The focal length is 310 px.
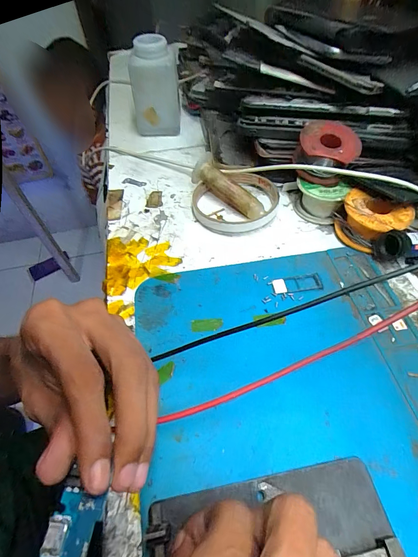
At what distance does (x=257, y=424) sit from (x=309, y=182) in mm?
213

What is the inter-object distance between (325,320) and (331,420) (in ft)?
0.237

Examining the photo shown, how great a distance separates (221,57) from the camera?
0.392 meters

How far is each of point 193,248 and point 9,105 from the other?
135.8 cm

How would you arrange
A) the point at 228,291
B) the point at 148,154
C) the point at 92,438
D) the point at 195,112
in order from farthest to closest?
the point at 195,112 > the point at 148,154 > the point at 228,291 > the point at 92,438

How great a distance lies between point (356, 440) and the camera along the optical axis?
0.180 m

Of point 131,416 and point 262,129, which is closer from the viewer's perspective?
point 131,416

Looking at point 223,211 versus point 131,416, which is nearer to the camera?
point 131,416

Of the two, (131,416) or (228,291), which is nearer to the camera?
(131,416)

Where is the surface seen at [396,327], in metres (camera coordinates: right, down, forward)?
(0.135, 0.036, 0.223)

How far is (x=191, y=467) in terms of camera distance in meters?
0.175

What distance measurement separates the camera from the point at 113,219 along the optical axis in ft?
1.000

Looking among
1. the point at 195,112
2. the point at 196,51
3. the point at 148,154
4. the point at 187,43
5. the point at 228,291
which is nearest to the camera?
the point at 228,291

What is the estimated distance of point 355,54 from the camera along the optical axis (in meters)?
0.282

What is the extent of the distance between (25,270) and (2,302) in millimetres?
177

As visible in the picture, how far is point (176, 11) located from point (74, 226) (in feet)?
4.134

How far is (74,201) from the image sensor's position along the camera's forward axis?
1.542 m

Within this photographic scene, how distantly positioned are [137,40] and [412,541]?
0.463 metres

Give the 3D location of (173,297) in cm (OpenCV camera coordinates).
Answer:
(-2.8, 1.5, 24.4)

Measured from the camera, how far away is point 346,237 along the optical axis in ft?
0.894

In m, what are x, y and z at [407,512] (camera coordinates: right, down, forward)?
(0.101, 0.120, 0.158)

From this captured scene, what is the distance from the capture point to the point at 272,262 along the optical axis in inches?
10.39

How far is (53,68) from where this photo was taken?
0.731 meters
